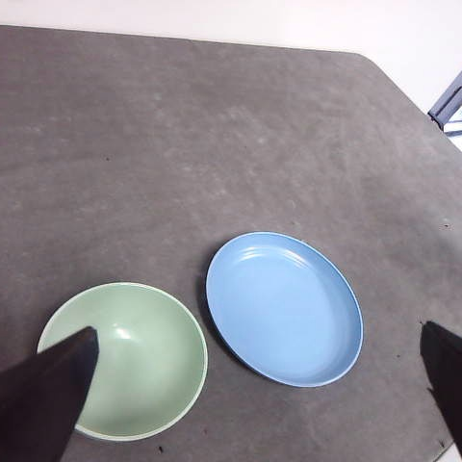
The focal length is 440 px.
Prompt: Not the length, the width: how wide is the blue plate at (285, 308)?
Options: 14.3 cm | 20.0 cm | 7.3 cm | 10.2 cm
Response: 20.0 cm

